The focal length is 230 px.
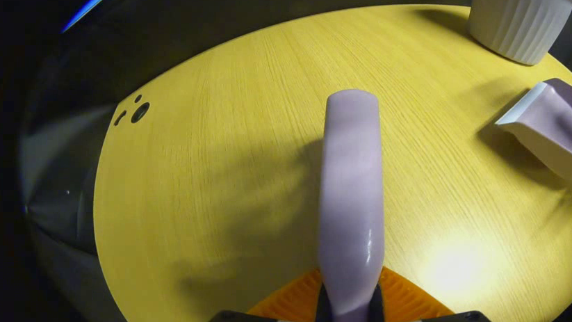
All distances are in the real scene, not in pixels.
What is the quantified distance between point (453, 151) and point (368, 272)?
17.2 centimetres

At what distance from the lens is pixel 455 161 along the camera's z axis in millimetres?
169

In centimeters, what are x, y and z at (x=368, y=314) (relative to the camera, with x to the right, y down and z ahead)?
(3.4, 8.8, 8.2)

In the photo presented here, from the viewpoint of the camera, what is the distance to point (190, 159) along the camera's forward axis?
0.267 meters

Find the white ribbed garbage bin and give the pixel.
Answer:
(518, 9)

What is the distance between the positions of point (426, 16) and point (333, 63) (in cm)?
28.6

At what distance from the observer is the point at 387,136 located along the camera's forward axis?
204 mm

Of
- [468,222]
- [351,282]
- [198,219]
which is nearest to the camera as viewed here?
[351,282]

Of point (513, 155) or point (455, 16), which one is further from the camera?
point (455, 16)

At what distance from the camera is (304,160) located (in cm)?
21.9

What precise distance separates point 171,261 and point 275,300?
0.185m

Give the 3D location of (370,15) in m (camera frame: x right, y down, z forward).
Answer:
(0.142, -0.334, 0.332)

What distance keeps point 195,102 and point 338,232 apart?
31.4cm

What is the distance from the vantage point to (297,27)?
1.173ft

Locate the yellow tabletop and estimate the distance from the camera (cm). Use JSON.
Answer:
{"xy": [236, 141], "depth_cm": 25.7}

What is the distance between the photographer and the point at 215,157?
256 millimetres

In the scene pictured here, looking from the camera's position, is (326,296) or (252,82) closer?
(326,296)

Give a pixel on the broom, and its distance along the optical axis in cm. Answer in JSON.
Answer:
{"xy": [351, 190], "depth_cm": 10.4}

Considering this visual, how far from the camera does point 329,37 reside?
313mm

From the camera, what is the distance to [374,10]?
13.51 inches
